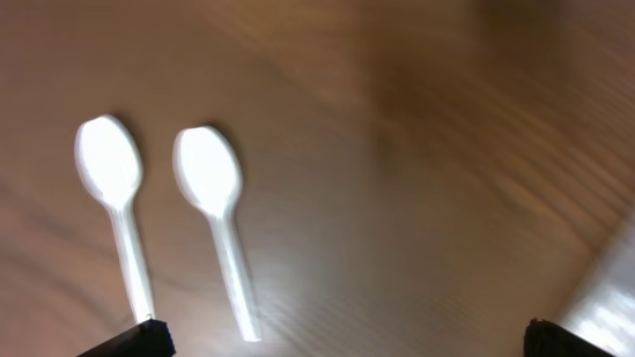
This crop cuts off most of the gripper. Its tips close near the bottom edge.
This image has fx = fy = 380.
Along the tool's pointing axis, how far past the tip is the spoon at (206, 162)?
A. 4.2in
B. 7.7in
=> B
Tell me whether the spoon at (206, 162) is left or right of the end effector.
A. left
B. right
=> A
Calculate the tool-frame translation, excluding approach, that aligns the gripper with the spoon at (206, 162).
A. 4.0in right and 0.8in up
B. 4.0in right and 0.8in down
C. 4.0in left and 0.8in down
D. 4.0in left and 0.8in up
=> C
